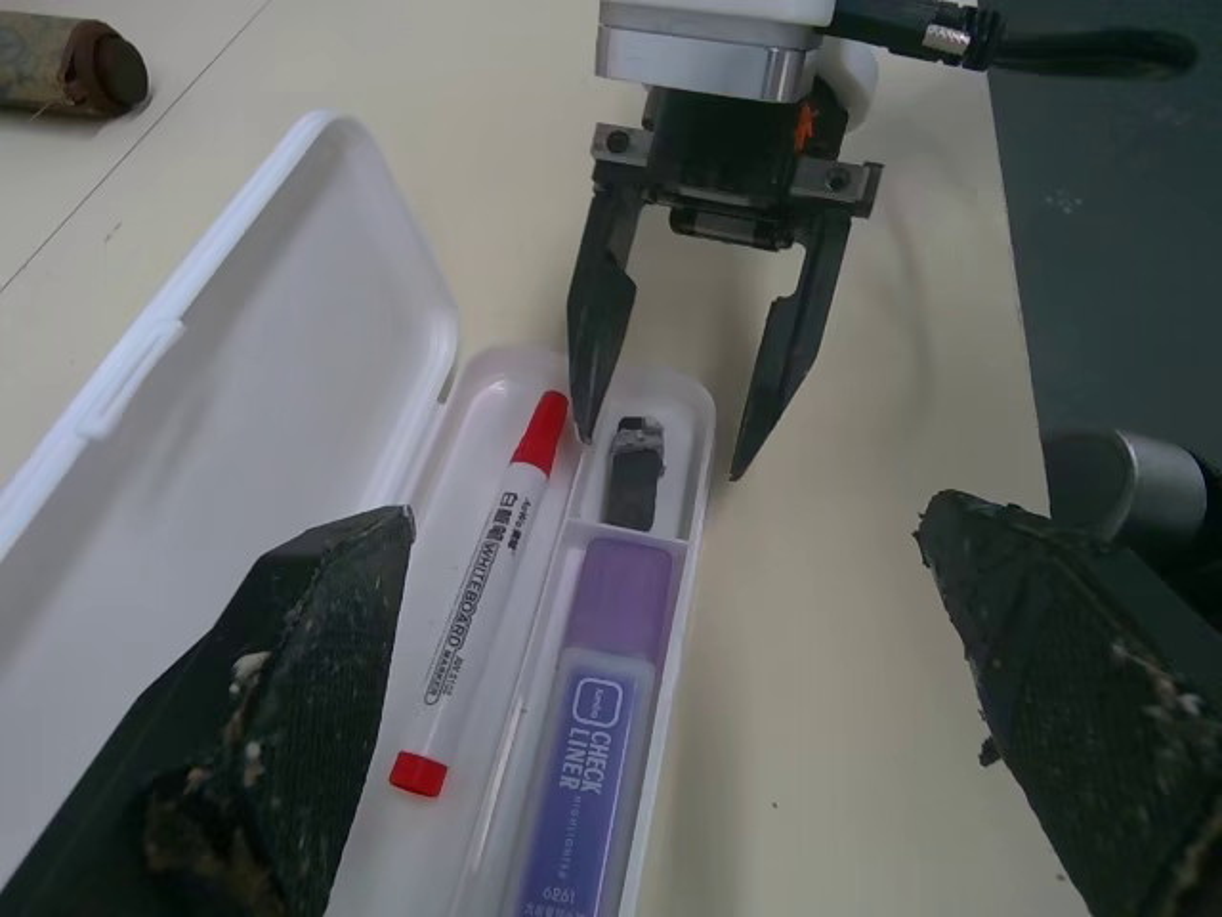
how long the red marker located at (464, 648) is?
Answer: Approx. 13cm
If you measured from the camera, would the red marker located at (464, 648) or the purple marker located at (569, 864) be closer?
Answer: The purple marker
Length of the straight line joining the red marker located at (464, 648) and the purple marker located at (569, 864)?
Answer: Approx. 6cm
